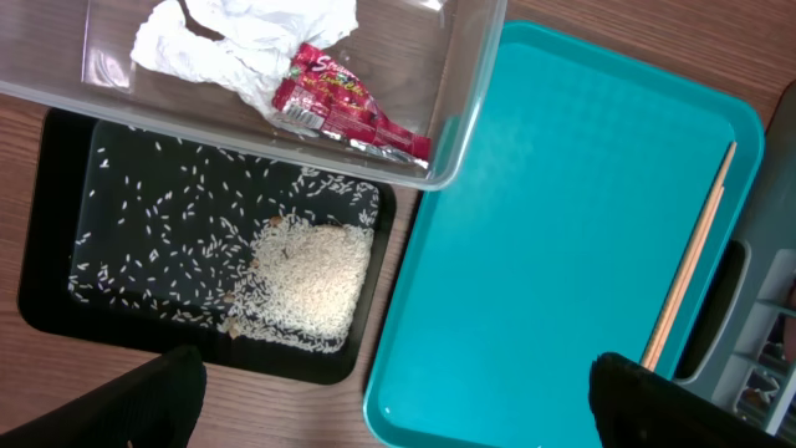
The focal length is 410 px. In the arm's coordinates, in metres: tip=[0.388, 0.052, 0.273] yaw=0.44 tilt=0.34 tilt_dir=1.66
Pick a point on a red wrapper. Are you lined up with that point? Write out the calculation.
Red wrapper: at (325, 101)
Where the gripper would land: (362, 220)
Offset right in the image: about -0.030 m
Offset up in the image: about 0.099 m
Image right, in the arm's axes = (cos(yaw), sin(yaw)) = (cos(0.44), sin(0.44)) = (0.905, 0.426)
Image up, in the arm's axes = (-sin(yaw), cos(yaw)) = (-0.426, 0.905)
Move = offset right * image right + offset up * image up = -0.030 * (0.905, 0.426) + 0.099 * (-0.426, 0.905) = (-0.069, 0.077) m
Target = tip + move = (0.388, 0.052) + (-0.069, 0.077) = (0.319, 0.129) m
Length of the move = sqrt((-0.069)^2 + 0.077^2) = 0.103 m
Lined up (within 0.02 m)? 0.103 >= 0.02, so no
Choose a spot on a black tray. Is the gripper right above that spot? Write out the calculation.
Black tray: at (56, 315)
Where the gripper would land: (362, 220)
Offset right in the image: about -0.263 m
Offset up in the image: about -0.082 m
Image right, in the arm's axes = (cos(yaw), sin(yaw)) = (cos(0.44), sin(0.44)) = (0.905, 0.426)
Image up, in the arm's axes = (-sin(yaw), cos(yaw)) = (-0.426, 0.905)
Move = offset right * image right + offset up * image up = -0.263 * (0.905, 0.426) + (-0.082) * (-0.426, 0.905) = (-0.203, -0.186) m
Target = tip + move = (0.388, 0.052) + (-0.203, -0.186) = (0.185, -0.134) m
Length of the move = sqrt((-0.203)^2 + (-0.186)^2) = 0.275 m
Lined up (within 0.02 m)? 0.275 >= 0.02, so no
